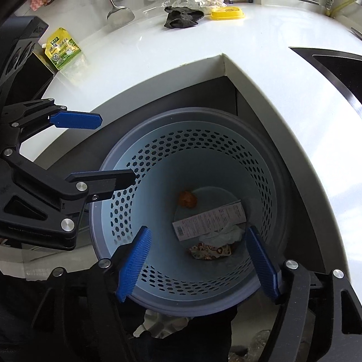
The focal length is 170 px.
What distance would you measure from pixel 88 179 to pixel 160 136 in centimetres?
18.5

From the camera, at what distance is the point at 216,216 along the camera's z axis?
39.7 cm

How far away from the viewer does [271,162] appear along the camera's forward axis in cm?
17.3

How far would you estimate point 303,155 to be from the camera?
3.96 inches

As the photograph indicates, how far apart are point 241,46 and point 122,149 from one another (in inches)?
8.89

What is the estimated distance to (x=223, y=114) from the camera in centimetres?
20.7

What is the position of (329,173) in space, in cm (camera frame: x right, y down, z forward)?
(10.3, -0.7, 8.7)

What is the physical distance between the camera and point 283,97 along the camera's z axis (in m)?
0.118

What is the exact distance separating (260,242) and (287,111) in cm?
10.5

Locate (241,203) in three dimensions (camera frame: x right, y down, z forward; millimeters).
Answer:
(140, 52, 376)

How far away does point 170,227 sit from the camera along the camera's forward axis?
41.2 cm

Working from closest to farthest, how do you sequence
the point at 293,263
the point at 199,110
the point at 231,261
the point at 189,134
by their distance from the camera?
the point at 293,263
the point at 199,110
the point at 189,134
the point at 231,261

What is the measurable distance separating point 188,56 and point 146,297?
301 mm

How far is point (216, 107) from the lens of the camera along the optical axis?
25.0cm

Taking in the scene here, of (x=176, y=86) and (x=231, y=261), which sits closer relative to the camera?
(x=176, y=86)

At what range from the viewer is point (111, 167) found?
0.815ft

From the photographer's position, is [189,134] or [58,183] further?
[189,134]
